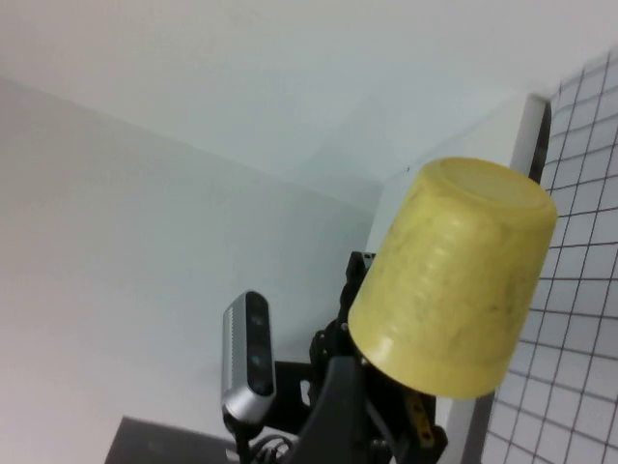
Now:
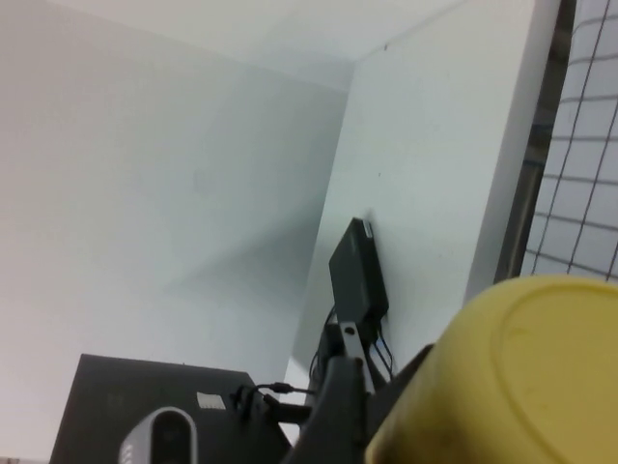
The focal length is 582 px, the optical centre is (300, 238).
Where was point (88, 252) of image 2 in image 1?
[140, 326]
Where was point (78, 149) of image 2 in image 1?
[146, 237]
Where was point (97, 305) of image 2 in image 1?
[140, 375]
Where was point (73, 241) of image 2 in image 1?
[129, 314]
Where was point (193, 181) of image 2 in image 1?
[238, 271]
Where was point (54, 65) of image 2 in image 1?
[137, 168]
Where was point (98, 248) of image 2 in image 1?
[149, 323]
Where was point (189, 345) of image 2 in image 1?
[217, 423]
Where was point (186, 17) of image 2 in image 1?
[249, 137]
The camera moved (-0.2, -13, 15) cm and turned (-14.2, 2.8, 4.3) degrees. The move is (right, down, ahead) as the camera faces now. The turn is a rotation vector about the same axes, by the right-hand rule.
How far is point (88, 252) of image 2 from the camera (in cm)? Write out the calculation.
Match in image 1: (140, 326)
Lens distortion: small
Without the rotation = (140, 326) rotated by (14.2, -2.8, -4.3) degrees = (112, 194)
Disparity in y = 194 − 252 = -58 px
Pixels from centre = 194 − 238 = -44 px
Depth = (focal length × move down − pixels from centre × move ahead) ÷ disparity = (582 × (-13) − (-44) × 15) ÷ (-58) = (-7566 − (-660)) ÷ (-58) = -6906 ÷ (-58) = 119.1 cm
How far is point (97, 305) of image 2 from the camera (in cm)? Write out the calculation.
Match in image 1: (140, 375)
Lens distortion: small
Without the rotation = (140, 375) rotated by (14.2, -2.8, -4.3) degrees = (119, 242)
Disparity in y = 242 − 305 = -63 px
Pixels from centre = 242 − 238 = 4 px
Depth = (focal length × move down − pixels from centre × move ahead) ÷ disparity = (582 × (-13) − 4 × 15) ÷ (-63) = (-7566 − 60) ÷ (-63) = -7626 ÷ (-63) = 121.0 cm
